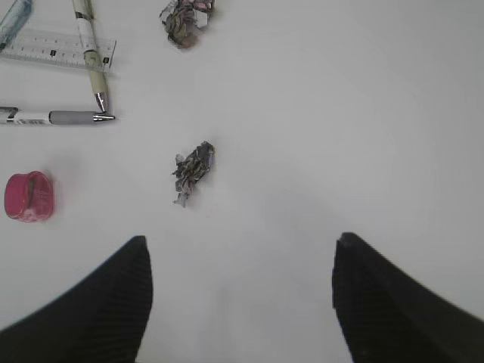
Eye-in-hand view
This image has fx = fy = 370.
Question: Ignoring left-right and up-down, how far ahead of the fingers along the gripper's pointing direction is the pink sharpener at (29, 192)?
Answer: roughly 16.5cm

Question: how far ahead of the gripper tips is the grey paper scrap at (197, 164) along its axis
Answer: roughly 17.3cm

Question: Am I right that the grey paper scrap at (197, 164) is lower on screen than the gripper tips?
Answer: no

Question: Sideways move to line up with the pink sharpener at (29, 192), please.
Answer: left 16.3cm

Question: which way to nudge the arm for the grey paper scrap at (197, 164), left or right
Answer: left

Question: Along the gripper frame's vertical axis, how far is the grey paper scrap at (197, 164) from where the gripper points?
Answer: down 4.8cm

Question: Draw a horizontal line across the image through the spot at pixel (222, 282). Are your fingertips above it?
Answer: yes

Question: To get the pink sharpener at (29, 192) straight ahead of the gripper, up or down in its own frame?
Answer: down

